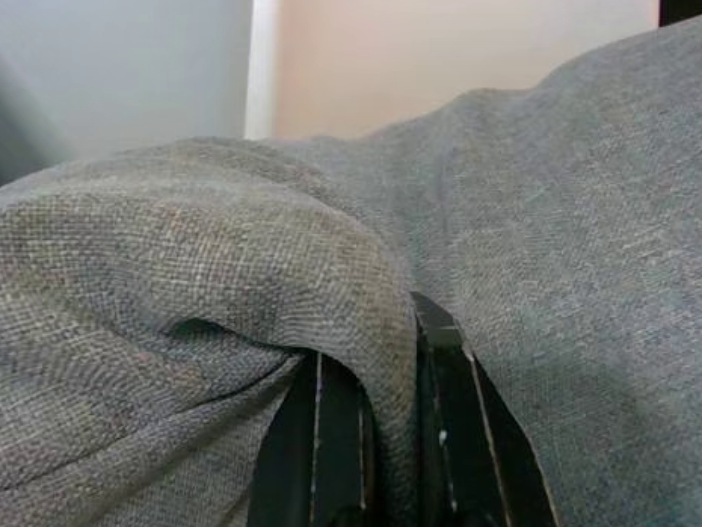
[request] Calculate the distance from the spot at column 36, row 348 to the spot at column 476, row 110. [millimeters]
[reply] 113
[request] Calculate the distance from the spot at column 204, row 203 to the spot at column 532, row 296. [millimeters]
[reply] 55
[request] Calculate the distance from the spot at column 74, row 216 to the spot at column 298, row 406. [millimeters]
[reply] 40
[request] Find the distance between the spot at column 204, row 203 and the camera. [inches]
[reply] 3.5
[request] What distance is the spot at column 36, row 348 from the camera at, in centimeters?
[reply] 7.8
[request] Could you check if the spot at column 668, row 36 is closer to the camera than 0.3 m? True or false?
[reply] True.
